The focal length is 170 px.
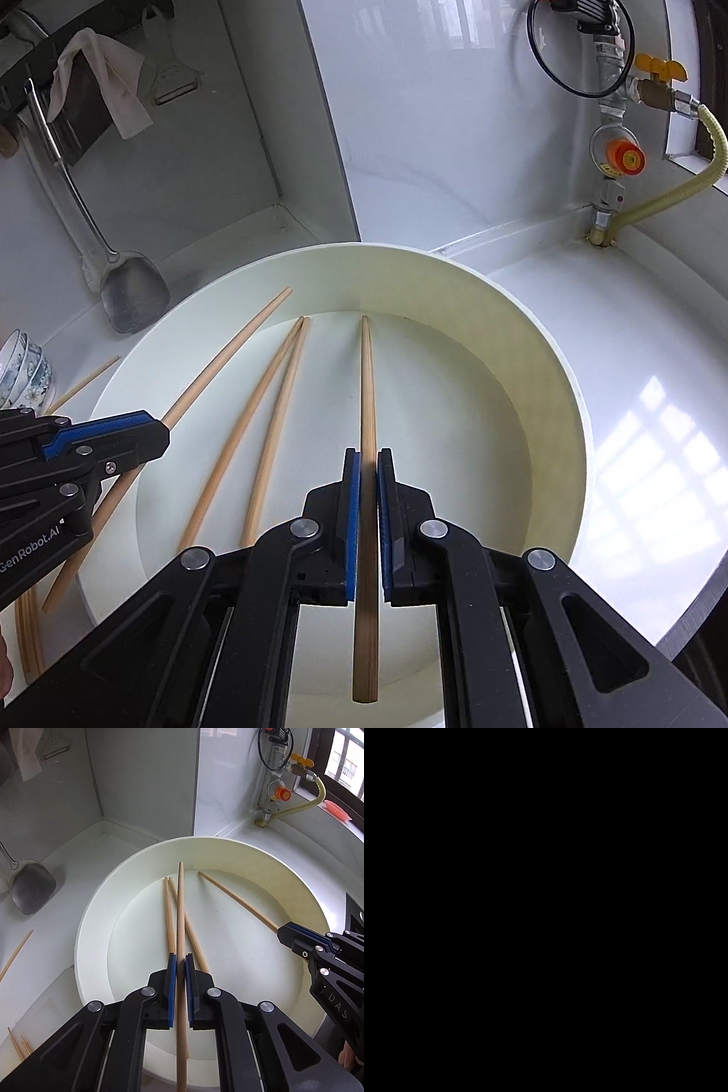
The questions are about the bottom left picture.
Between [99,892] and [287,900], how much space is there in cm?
25.5

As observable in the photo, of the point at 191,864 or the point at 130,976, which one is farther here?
the point at 191,864

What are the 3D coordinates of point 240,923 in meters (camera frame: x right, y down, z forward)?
(0.078, 0.018, 0.221)

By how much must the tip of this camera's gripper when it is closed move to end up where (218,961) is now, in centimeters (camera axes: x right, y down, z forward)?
(4.6, 2.2, 6.4)

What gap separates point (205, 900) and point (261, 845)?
0.240 metres

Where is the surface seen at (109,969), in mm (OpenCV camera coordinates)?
(-86, 70, 183)

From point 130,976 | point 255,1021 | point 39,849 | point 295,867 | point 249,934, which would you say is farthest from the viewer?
point 295,867

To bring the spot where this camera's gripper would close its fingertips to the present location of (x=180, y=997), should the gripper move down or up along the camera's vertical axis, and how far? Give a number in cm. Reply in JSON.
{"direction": "down", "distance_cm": 2.4}

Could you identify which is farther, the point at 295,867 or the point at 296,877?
the point at 295,867

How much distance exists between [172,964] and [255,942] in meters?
0.144

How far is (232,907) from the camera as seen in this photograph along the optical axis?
23.4 centimetres

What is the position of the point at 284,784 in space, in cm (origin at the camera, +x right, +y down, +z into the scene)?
(24.0, -29.8, 26.8)

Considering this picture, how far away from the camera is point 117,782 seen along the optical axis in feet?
0.788

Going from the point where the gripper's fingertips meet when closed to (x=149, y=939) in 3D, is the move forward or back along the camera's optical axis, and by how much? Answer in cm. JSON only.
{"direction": "forward", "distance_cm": 7.7}

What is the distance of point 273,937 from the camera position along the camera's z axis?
8.32 inches

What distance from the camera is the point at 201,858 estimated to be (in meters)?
0.252

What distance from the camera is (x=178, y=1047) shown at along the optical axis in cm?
9.2

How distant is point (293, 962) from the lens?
0.627 feet

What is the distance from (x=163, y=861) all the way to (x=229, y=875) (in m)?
0.106

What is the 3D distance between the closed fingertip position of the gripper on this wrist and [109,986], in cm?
10.3

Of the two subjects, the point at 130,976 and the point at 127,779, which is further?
the point at 127,779

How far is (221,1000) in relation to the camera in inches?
2.71

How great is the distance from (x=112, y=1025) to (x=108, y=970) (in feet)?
0.448

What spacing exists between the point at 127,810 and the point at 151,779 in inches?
4.09

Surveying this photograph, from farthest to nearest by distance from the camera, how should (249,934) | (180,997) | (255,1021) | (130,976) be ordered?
(249,934)
(130,976)
(180,997)
(255,1021)

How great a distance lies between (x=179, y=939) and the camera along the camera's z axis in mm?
142

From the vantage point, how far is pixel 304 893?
193mm
